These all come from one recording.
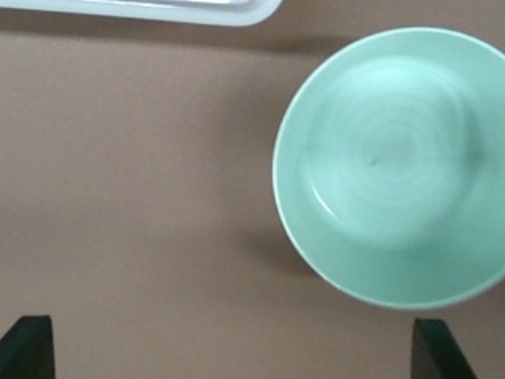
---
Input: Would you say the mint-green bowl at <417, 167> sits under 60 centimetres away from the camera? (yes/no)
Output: Yes.
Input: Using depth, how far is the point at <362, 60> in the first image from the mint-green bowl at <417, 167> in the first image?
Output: 6.0 centimetres.
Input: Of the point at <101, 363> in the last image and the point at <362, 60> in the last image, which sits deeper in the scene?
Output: The point at <101, 363> in the last image.
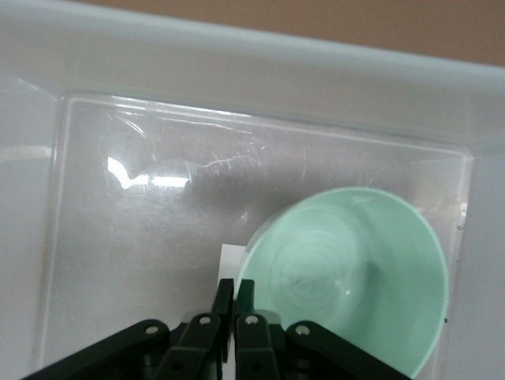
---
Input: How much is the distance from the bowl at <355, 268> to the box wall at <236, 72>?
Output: 15.3 centimetres.
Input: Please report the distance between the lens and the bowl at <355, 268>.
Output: 21.6 centimetres.
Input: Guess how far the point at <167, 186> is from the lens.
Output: 21.4 centimetres.
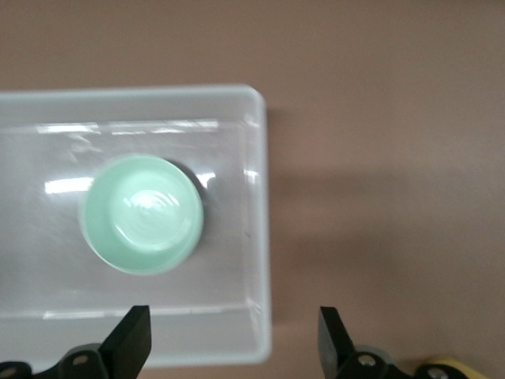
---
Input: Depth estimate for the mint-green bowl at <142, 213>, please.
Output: 39.2 centimetres.
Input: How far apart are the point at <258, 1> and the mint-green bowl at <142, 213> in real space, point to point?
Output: 27.0 centimetres.
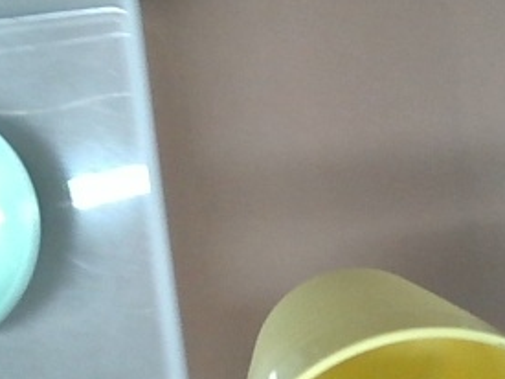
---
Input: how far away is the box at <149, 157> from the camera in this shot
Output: 29.4 centimetres.
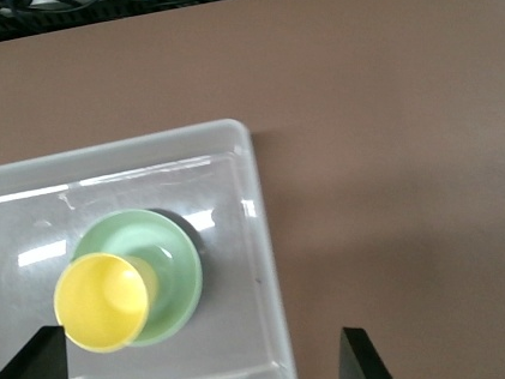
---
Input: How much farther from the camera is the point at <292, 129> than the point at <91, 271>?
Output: 7.0 centimetres.
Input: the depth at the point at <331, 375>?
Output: 44.9 centimetres.
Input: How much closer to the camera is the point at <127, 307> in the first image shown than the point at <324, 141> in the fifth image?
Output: 14.2 centimetres.
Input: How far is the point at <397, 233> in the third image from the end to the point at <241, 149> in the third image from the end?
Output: 20.6 centimetres.
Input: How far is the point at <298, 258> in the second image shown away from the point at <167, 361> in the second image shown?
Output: 13.8 centimetres.
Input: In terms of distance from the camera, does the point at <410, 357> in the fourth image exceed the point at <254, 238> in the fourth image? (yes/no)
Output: No.
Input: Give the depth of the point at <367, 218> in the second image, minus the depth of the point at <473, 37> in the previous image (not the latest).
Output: -18.1 centimetres.
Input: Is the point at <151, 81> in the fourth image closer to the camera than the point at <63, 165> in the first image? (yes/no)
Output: No.
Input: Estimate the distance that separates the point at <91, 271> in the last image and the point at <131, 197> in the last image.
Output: 9.2 centimetres.
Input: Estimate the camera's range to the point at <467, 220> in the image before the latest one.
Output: 38.0 centimetres.
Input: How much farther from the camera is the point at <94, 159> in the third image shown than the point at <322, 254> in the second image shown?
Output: 17.5 centimetres.
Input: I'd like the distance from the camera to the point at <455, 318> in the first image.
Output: 31.8 centimetres.
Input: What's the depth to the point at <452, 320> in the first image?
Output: 31.8 centimetres.
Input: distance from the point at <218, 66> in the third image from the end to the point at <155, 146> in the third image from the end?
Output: 11.3 centimetres.
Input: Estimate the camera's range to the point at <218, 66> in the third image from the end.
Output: 39.3 centimetres.
